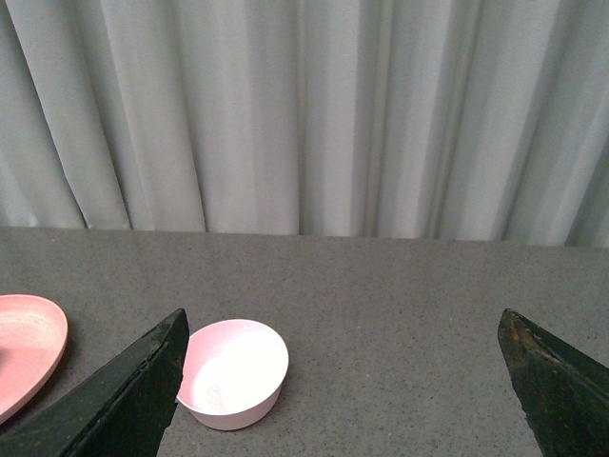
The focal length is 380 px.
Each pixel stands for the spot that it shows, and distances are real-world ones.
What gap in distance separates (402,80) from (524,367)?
58.5cm

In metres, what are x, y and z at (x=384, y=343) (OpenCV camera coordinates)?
(0.101, 0.139, 0.478)

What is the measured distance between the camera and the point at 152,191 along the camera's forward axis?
66.8 cm

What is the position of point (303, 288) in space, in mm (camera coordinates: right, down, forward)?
(-3, 83, 577)

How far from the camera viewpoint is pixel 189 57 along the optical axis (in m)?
0.575

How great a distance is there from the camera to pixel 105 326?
0.507 m

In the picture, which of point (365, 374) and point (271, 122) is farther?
point (271, 122)

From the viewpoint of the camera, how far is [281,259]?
2.114ft

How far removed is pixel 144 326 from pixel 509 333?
0.502m

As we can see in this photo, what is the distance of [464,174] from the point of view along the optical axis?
680 mm

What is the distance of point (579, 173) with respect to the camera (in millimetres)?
618

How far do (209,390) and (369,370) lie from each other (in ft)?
0.602

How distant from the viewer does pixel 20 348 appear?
464 millimetres

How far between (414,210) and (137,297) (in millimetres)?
483

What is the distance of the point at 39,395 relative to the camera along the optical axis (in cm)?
41.5

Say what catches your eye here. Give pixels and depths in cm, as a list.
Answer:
- bowl (233, 372): 44.1 cm

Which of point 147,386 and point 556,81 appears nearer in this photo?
point 147,386

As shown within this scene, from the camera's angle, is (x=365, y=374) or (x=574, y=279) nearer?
(x=365, y=374)
